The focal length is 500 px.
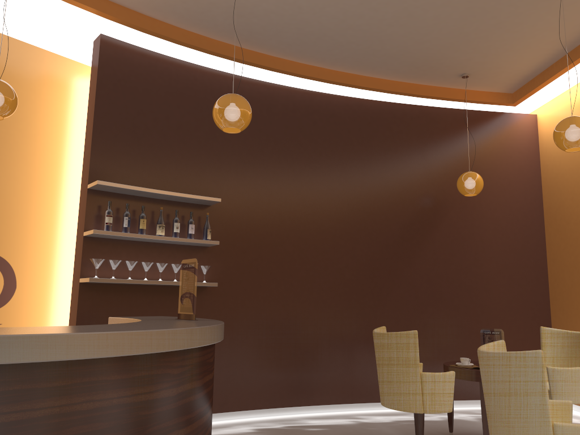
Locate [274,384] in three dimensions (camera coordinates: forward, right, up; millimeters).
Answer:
(5445, -169, -1814)

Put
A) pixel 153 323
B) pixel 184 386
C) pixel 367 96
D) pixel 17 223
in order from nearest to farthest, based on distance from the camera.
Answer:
pixel 184 386 < pixel 153 323 < pixel 17 223 < pixel 367 96

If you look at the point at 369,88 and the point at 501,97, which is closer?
the point at 369,88

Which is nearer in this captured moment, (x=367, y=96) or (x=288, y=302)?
(x=288, y=302)

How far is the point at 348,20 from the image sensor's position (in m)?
4.99

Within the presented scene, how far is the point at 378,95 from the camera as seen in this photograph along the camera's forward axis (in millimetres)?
6476

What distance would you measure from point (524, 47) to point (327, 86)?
2237 millimetres

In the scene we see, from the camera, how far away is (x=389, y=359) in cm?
428

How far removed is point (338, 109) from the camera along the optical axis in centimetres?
626

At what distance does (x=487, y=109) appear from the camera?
686 centimetres

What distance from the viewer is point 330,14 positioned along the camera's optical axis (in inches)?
193

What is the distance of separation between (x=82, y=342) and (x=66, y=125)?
4.05 metres

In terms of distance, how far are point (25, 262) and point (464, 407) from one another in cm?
522

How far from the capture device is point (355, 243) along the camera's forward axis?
605 cm

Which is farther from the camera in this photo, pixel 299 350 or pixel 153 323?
pixel 299 350

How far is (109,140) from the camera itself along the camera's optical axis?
4.86 metres

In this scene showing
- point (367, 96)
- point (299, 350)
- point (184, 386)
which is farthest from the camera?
point (367, 96)

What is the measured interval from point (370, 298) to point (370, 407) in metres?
1.27

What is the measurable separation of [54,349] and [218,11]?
3.92 m

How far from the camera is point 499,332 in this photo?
472 centimetres

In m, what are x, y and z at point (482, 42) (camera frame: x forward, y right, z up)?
(5.37, 2.06, 1.87)

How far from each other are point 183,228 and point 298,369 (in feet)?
6.59

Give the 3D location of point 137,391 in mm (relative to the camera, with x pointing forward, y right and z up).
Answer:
(2159, -656, -746)
